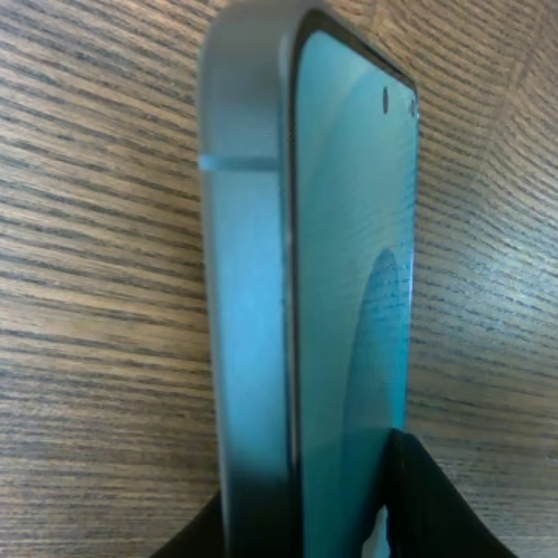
EE-frame vertical error the phone	6.6 cm up.
